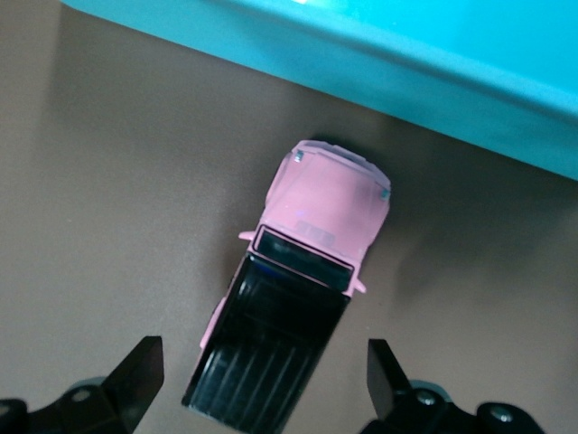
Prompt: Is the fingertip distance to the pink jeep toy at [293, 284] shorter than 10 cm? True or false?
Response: true

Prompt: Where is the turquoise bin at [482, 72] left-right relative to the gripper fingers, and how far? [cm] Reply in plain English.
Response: In the left-right direction, the turquoise bin at [482, 72] is displaced from the claw by 5.3 cm right.

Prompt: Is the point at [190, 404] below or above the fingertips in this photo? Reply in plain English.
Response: The point at [190, 404] appears below the fingertips in the photo.

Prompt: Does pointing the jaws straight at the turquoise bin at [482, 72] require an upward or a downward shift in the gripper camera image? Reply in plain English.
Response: In the gripper's camera frame, the direction toward the turquoise bin at [482, 72] is up.

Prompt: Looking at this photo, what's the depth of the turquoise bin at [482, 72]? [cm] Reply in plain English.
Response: Judging by eye, the turquoise bin at [482, 72] is 7.8 cm from the camera.

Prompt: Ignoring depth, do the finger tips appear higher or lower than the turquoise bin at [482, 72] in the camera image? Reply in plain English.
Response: The finger tips are lower in the camera image.

